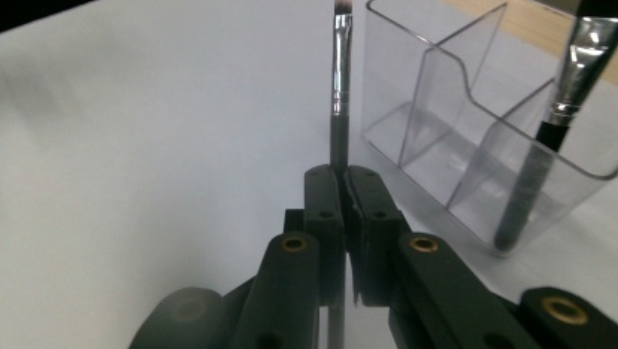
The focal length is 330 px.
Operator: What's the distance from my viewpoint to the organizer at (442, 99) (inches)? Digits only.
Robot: 6.0
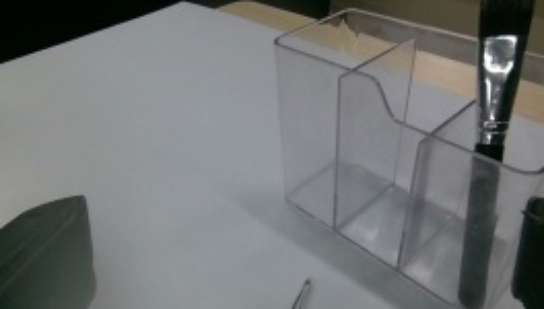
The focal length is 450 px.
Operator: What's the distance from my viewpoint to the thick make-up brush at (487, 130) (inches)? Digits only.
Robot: 7.6
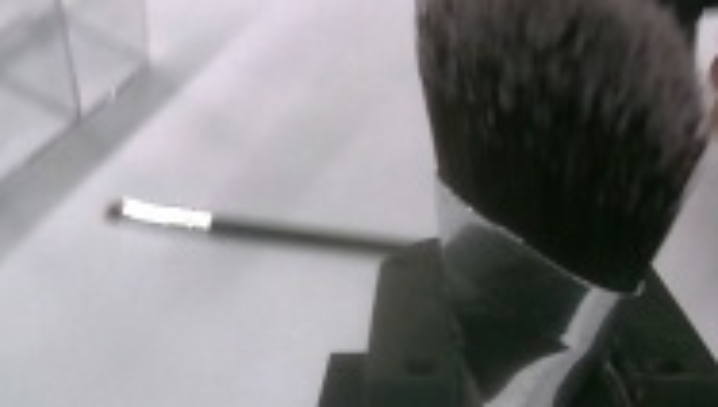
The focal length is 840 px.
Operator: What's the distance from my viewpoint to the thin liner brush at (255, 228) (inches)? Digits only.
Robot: 11.4
